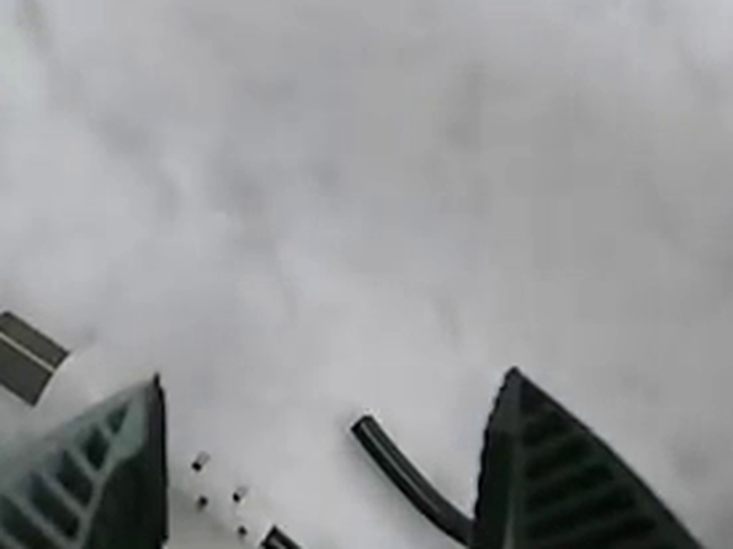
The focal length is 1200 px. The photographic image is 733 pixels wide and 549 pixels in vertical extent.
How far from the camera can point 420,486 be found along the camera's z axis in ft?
0.593

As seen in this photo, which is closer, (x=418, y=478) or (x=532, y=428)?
(x=532, y=428)

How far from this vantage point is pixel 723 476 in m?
0.179

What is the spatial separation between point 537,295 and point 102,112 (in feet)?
0.257

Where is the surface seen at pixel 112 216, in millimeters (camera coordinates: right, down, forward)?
(-42, -10, 196)

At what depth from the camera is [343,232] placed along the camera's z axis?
192mm

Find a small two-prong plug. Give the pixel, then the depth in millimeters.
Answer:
[22,351], 178 millimeters

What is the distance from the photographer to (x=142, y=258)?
194 mm

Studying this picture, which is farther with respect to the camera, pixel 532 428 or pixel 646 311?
pixel 646 311

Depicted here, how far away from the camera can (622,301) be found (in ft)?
0.608

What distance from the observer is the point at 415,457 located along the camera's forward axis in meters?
0.184

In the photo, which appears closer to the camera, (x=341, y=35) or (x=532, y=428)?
(x=532, y=428)

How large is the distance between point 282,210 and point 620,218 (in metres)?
0.052

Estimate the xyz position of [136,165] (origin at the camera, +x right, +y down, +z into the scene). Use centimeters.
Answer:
(-3.8, -1.8, 19.7)

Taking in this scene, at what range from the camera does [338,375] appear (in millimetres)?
187

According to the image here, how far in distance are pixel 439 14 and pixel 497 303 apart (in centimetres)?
4.9

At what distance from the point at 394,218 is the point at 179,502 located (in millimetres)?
56

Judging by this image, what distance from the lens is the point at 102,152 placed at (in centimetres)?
19.9
